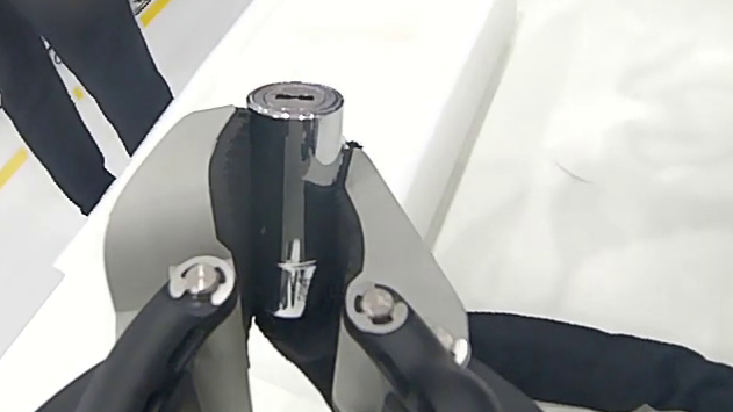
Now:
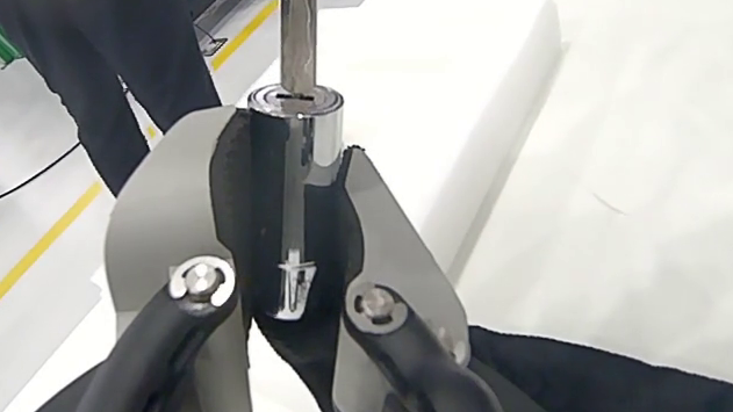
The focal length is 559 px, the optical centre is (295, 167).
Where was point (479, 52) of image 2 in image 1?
[441, 24]
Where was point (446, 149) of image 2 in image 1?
[416, 122]
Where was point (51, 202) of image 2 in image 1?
out of view
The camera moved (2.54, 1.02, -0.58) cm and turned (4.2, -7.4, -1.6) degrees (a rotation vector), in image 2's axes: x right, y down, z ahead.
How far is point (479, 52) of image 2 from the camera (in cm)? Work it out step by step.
In image 1: (441, 24)
Lens distortion: small
Corrected for the turn = (441, 24) rotated by (-4.2, 7.4, 1.6) degrees = (522, 67)
Disparity in x = 522 - 479 = 43 px
Pixels from centre = 522 - 295 = 227 px
Depth = (focal length * move right - pixels from centre * move ahead) / disparity = (559 * 2.54 - 227 * (-0.58)) / 43 = (1419.86 - (-131.66)) / 43 = 1551.52 / 43 = 36.1 cm
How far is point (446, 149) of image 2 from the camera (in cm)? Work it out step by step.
In image 1: (416, 122)
Lens distortion: small
Corrected for the turn = (416, 122) rotated by (-4.2, 7.4, 1.6) degrees = (494, 167)
Disparity in x = 494 - 446 = 48 px
Pixels from centre = 494 - 295 = 199 px
Depth = (focal length * move right - pixels from centre * move ahead) / disparity = (559 * 2.54 - 199 * (-0.58)) / 48 = (1419.86 - (-115.42)) / 48 = 1535.28 / 48 = 32.0 cm
